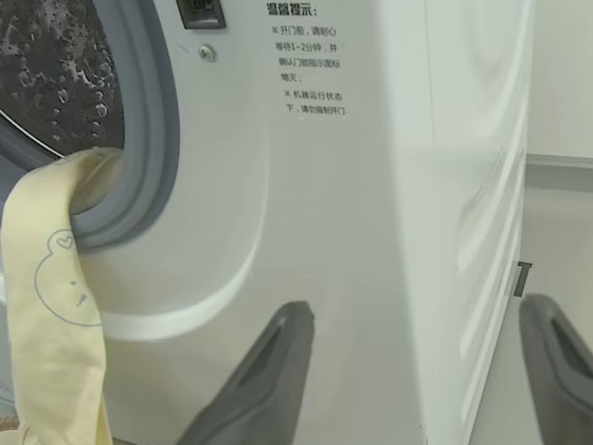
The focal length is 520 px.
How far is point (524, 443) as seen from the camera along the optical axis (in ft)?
1.622

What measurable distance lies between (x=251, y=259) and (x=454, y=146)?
139 millimetres

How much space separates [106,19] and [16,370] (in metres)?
0.281

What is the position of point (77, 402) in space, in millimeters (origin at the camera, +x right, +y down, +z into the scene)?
(-164, 137, 432)

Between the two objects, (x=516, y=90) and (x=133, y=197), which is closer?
(x=133, y=197)

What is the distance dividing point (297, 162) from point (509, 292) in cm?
50.1

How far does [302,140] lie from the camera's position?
0.817ft

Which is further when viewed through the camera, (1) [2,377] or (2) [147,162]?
(1) [2,377]

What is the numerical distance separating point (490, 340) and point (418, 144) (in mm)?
376

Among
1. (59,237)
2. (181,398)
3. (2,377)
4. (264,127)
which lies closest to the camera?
(264,127)

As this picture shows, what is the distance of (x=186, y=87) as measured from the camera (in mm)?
293

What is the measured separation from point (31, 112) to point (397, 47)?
0.426 metres

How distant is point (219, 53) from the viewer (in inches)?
10.57

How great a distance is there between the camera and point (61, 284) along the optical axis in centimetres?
41.4

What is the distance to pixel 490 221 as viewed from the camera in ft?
1.441

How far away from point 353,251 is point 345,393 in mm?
130

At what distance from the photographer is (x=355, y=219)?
0.260 metres

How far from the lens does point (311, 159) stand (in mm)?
252

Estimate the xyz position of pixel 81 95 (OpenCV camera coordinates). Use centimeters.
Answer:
(-18.8, -11.3, 51.7)

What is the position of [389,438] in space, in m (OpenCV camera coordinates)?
(0.065, 0.156, 0.364)

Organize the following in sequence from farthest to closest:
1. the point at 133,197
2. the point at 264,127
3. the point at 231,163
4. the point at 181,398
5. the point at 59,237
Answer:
the point at 181,398, the point at 59,237, the point at 133,197, the point at 231,163, the point at 264,127

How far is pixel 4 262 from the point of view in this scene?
0.424 m
